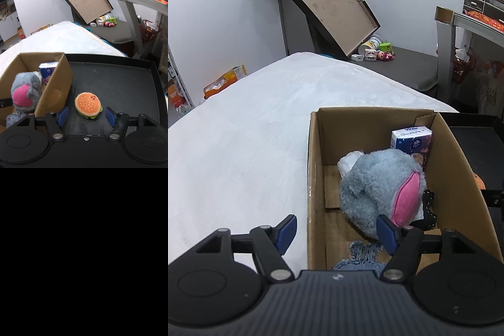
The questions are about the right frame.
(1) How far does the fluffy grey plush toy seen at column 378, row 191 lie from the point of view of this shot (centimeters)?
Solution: 15.9 centimeters, roughly.
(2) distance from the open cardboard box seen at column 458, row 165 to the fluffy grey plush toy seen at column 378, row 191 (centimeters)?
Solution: About 9.4 centimeters apart.
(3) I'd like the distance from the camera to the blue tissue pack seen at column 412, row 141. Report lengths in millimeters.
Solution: 208 millimeters from the camera.
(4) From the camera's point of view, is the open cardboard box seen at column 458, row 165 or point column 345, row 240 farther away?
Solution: Point column 345, row 240 is more distant.
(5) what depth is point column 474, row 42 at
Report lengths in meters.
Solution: 0.505 meters or so.
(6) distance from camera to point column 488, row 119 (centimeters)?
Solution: About 31.9 centimeters from the camera.
